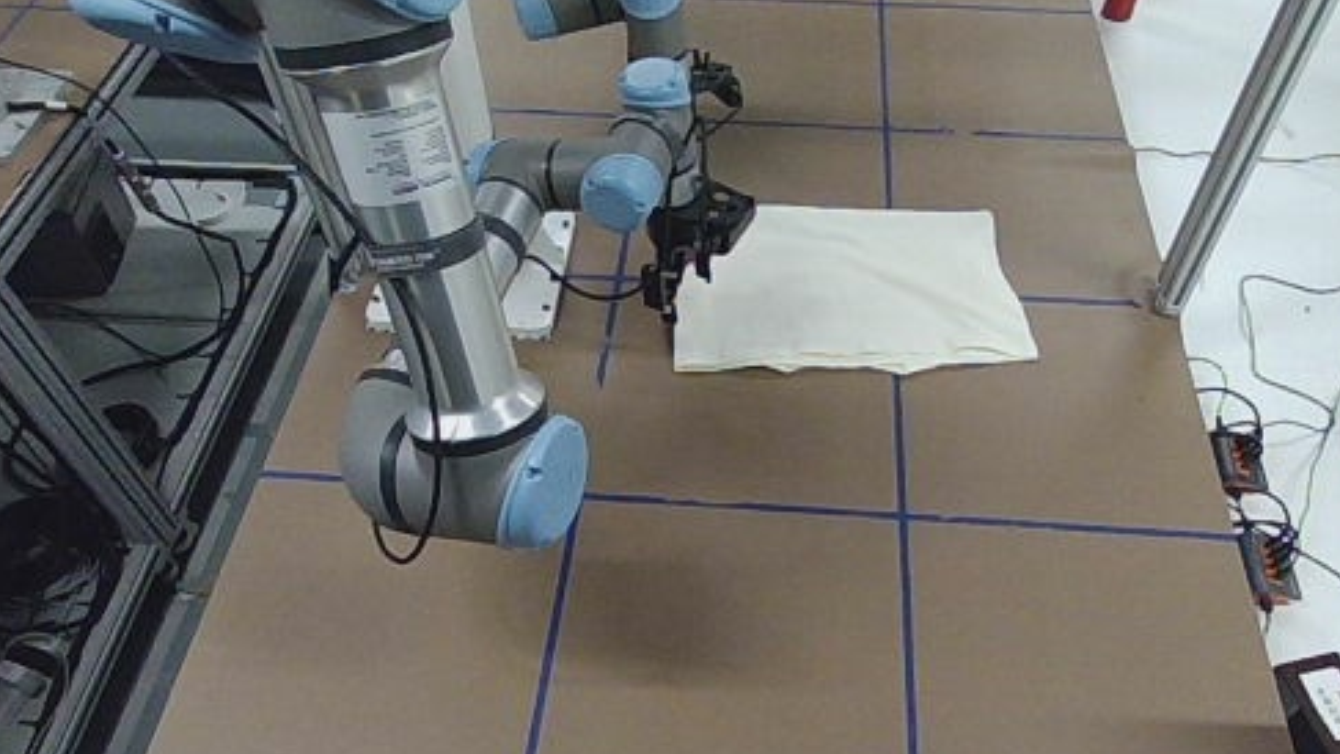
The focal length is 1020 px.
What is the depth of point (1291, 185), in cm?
178.0
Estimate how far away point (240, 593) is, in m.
1.165
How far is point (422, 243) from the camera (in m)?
0.723
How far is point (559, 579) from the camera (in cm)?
118.7
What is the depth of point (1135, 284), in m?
1.465
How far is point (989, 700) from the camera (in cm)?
109.7
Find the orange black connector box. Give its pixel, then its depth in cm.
(1236, 452), 138.1 cm
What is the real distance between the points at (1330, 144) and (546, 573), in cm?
166.4
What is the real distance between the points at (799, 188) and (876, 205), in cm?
12.5
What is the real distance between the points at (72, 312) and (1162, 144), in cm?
244.8
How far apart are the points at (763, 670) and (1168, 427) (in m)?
0.637
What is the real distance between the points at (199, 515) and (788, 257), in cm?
150.6
